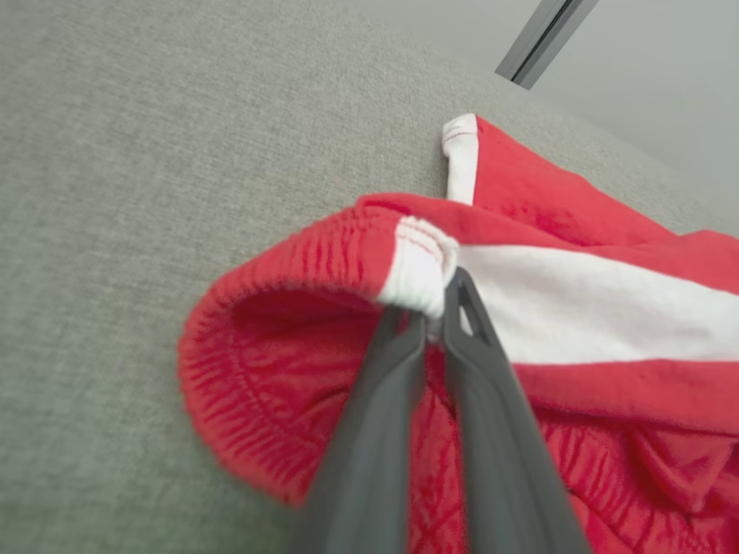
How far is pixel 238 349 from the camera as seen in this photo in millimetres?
105

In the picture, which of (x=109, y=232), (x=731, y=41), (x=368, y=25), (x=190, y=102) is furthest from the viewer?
(x=731, y=41)

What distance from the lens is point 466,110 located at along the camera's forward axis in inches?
8.87

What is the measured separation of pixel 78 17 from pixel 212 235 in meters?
0.102

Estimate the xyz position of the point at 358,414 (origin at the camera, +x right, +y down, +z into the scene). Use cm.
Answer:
(-0.1, 2.1, 6.8)

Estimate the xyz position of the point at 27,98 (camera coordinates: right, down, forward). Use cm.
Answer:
(-9.5, -5.0, 13.1)

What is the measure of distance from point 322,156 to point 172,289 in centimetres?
7.2

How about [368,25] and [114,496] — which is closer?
[114,496]

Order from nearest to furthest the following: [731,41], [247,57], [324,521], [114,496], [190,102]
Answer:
[324,521]
[114,496]
[190,102]
[247,57]
[731,41]

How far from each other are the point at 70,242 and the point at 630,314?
0.451ft

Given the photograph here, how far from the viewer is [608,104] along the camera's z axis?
60.0 cm

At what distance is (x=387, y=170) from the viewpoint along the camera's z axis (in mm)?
168

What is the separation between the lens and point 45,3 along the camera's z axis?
6.16 inches

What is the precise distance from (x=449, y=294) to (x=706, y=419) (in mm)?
78

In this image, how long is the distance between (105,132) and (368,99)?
0.103m

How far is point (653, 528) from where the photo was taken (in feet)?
0.346

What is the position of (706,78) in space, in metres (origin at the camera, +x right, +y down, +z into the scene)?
(0.492, -0.292, 0.541)

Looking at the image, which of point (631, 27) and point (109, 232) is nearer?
point (109, 232)

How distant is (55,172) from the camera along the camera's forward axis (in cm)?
12.2

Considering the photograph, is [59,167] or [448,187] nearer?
[59,167]

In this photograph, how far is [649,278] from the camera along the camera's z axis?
0.103m

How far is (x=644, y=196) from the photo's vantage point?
249 millimetres

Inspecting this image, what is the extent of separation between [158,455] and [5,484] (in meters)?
0.024
